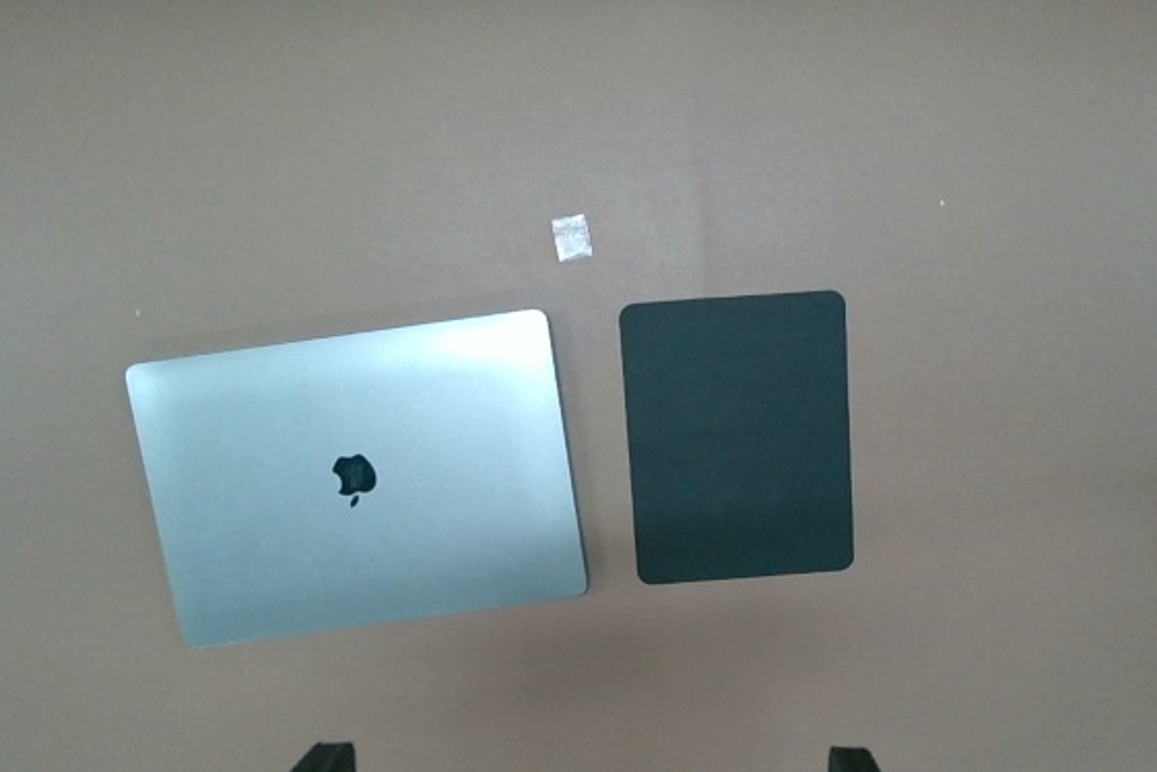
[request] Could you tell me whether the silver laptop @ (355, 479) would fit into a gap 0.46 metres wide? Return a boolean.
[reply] True
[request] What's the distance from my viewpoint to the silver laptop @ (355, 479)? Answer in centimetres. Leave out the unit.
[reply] 57.2
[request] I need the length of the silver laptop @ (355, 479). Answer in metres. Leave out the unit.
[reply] 0.302
